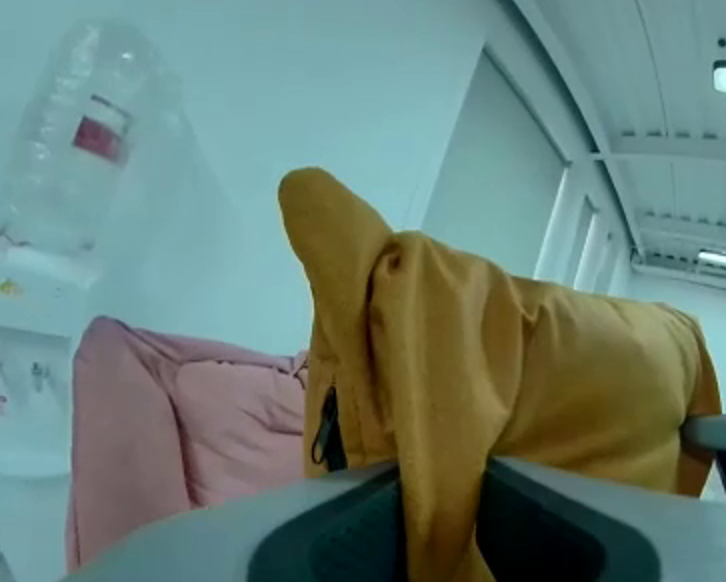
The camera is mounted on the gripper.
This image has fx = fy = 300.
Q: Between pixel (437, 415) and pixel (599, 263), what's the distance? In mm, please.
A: It comes to 4255 millimetres.
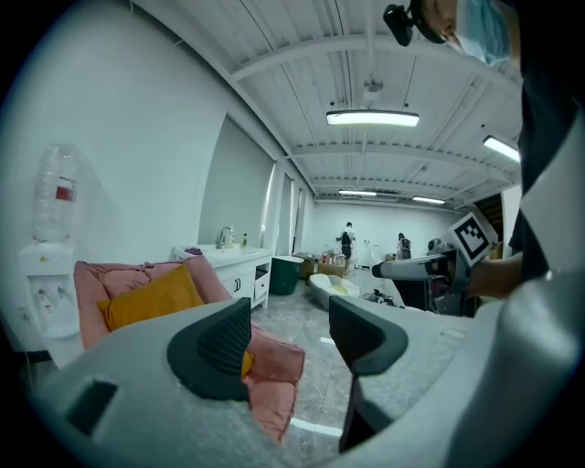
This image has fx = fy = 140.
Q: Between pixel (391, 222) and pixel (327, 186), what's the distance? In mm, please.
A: It comes to 2600 millimetres.
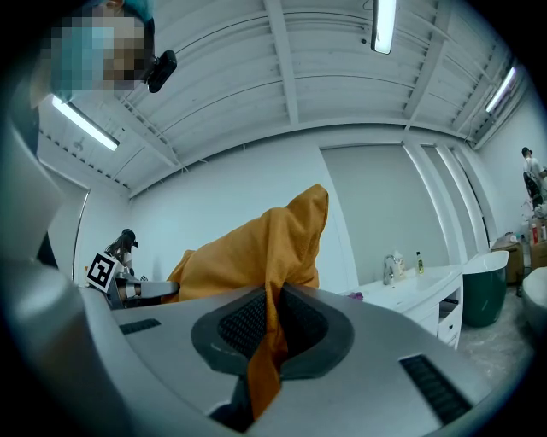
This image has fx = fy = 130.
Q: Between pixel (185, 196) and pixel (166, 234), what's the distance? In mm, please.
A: It comes to 626 millimetres.
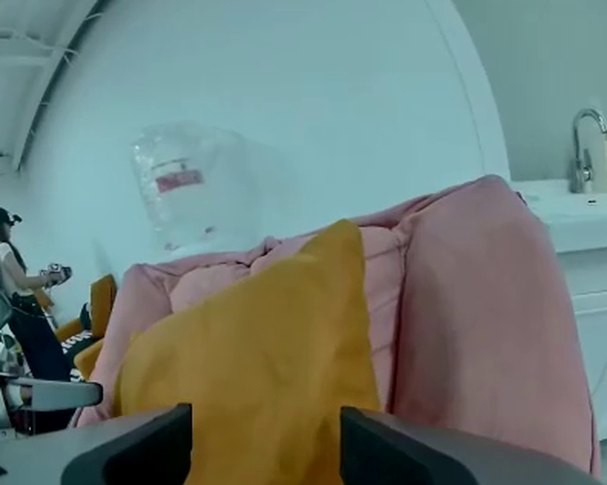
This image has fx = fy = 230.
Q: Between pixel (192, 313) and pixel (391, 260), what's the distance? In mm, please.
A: It comes to 219 millimetres.
